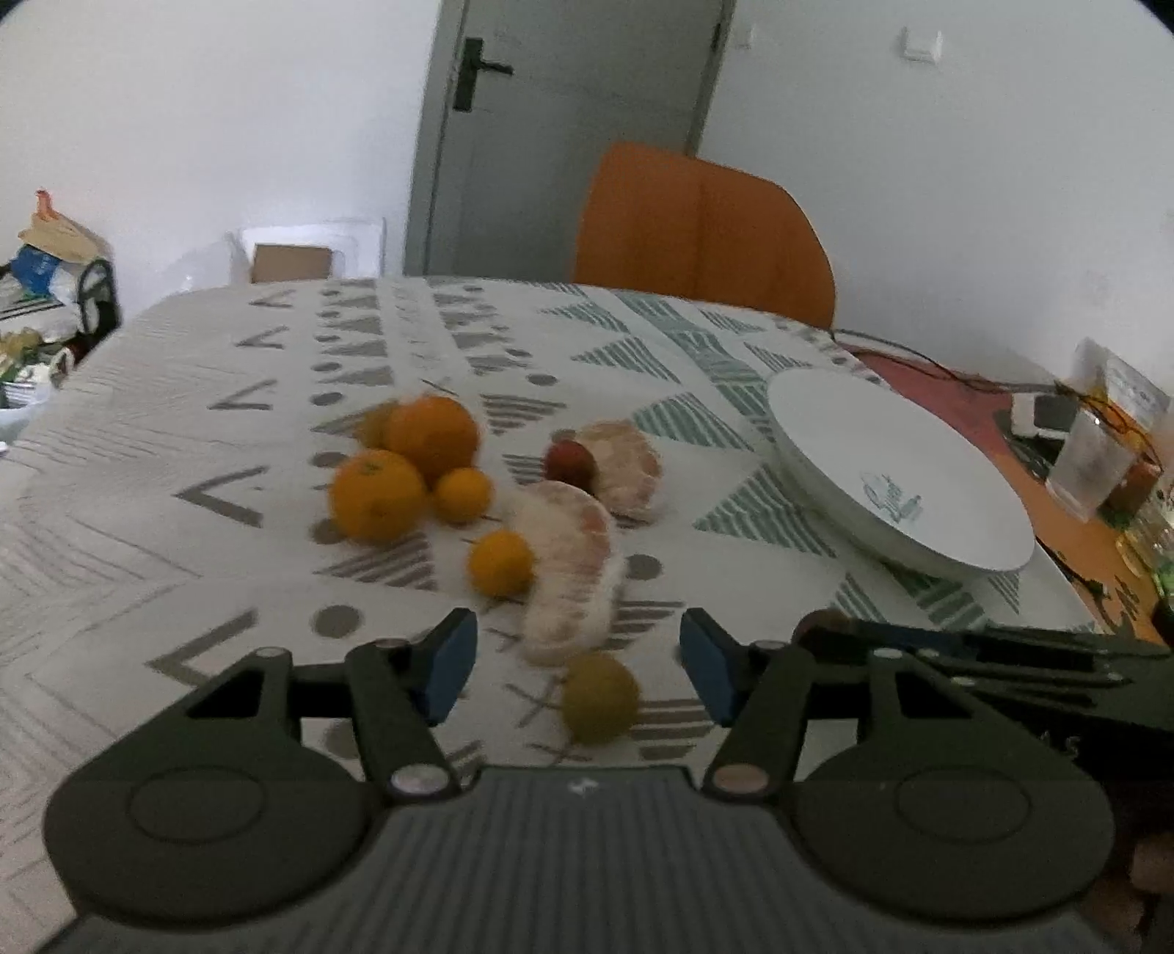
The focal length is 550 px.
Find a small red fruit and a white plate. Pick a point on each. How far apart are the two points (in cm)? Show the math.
Small red fruit: pixel (569, 461), depth ≈ 25.1 cm
White plate: pixel (886, 468), depth ≈ 34.1 cm
Offset in the image plane ≈ 21.9 cm
Depth offset = 34.1 − 25.1 = 9.0 cm
Total distance = √(offset in the image plane² + depth offset²) = √(21.9² + 9.0²) = 23.7 cm
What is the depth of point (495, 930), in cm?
3.6
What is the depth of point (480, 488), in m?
0.226
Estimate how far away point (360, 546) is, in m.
0.207
